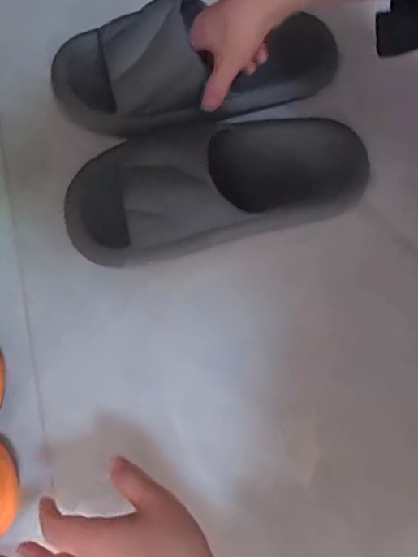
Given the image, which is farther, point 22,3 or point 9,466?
point 22,3

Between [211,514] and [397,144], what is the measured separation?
41.7 cm

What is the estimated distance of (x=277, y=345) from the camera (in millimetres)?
507

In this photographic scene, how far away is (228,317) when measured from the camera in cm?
50.7

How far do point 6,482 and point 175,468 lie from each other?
147 mm

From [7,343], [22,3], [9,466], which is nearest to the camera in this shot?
[9,466]

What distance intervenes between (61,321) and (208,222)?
179mm

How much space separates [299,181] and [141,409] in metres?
0.278

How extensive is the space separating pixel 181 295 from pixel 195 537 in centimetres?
23.7

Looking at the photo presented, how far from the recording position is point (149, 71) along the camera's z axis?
1.530ft

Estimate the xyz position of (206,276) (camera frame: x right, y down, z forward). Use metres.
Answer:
(-0.002, -0.004, 0.507)

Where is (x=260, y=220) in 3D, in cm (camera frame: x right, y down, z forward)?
(5.1, -5.8, 46.4)

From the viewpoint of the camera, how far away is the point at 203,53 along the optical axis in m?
0.450

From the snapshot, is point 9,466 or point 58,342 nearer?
point 9,466

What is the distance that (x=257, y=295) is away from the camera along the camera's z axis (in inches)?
20.02

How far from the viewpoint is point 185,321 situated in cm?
50.5

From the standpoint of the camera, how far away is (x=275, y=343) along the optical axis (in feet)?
1.662

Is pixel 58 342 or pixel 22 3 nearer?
pixel 58 342

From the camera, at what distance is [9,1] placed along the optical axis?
0.539 metres

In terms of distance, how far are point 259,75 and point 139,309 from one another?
0.276 metres

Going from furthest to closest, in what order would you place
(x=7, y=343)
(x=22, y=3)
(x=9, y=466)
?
(x=22, y=3) > (x=7, y=343) > (x=9, y=466)

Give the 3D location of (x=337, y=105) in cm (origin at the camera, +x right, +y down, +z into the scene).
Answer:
(14.0, -18.9, 50.2)

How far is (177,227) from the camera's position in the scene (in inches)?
17.64
